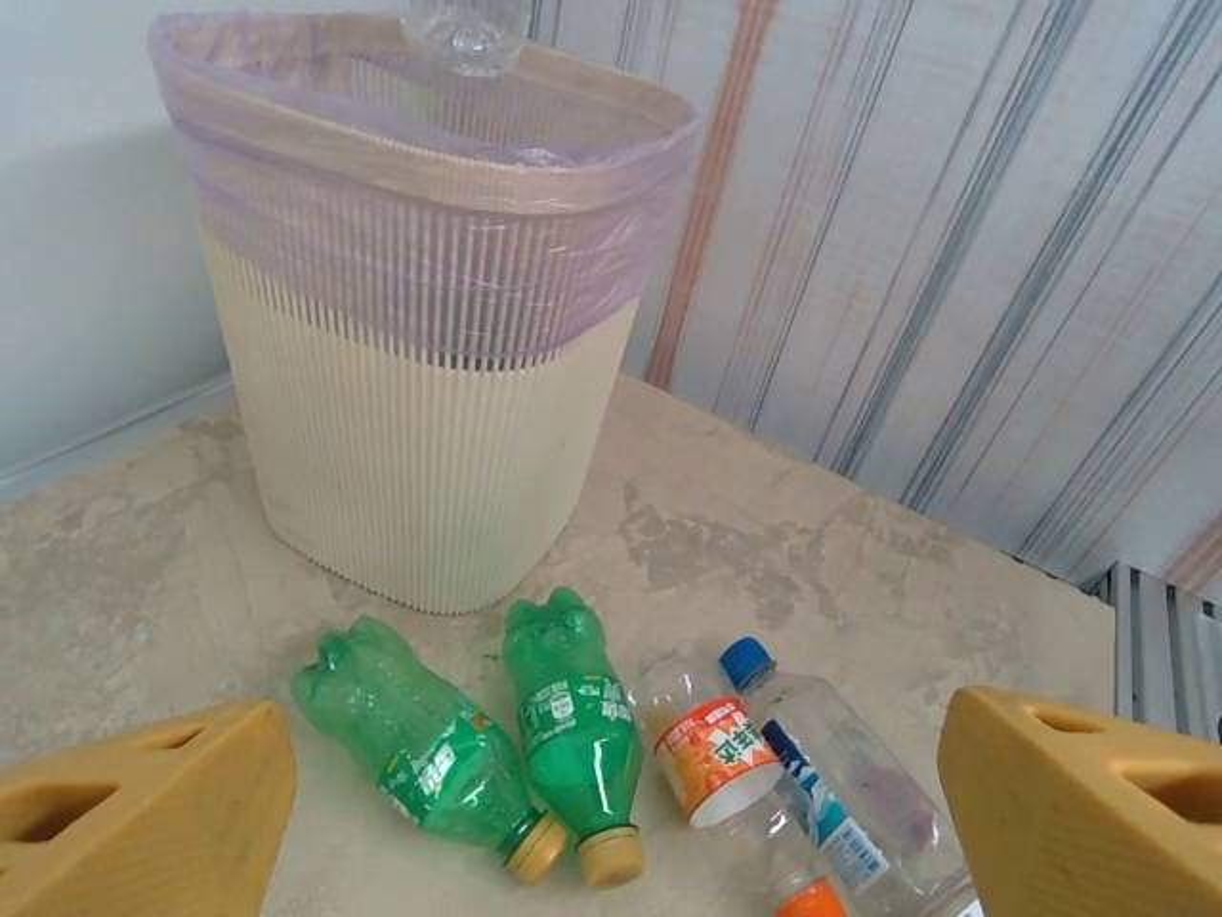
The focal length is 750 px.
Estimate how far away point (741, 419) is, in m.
0.808
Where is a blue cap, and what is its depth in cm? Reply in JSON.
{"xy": [745, 658], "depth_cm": 45.7}
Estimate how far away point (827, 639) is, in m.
0.534
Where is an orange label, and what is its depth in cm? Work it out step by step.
Pixel: (715, 744)
Edge pixels: (667, 777), (752, 725)
Size in pixels = √((752 − 667)² + (777 − 725)²) = 100 px
Real size ≈ 5.3 cm
Distance from the camera = focal length × real size / size in pixels = 750 × 5.3 / 100 = 39.8 cm
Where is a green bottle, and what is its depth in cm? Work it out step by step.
Pixel: (583, 746)
Edge pixels: (527, 756), (633, 723)
Size in pixels = √((633 − 527)² + (756 − 723)²) = 111 px
Real size ≈ 5.7 cm
Distance from the camera = focal length × real size / size in pixels = 750 × 5.7 / 111 = 38.5 cm
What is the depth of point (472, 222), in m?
0.307
